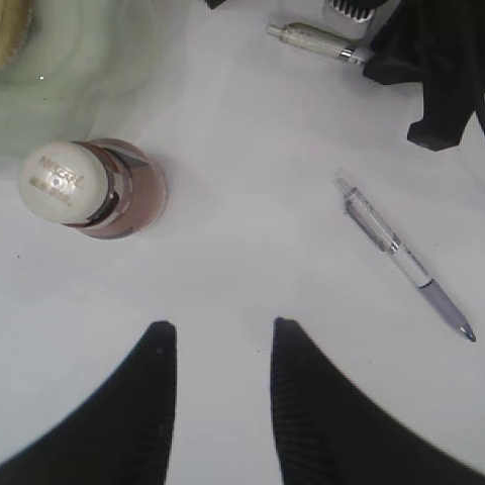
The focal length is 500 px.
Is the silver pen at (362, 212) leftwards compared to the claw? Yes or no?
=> no
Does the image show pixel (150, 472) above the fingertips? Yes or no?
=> no
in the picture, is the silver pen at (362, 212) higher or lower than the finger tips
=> higher
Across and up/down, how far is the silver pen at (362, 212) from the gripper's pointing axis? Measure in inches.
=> right by 3.9 in, then down by 1.7 in
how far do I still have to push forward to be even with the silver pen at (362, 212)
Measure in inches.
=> 9.0 in
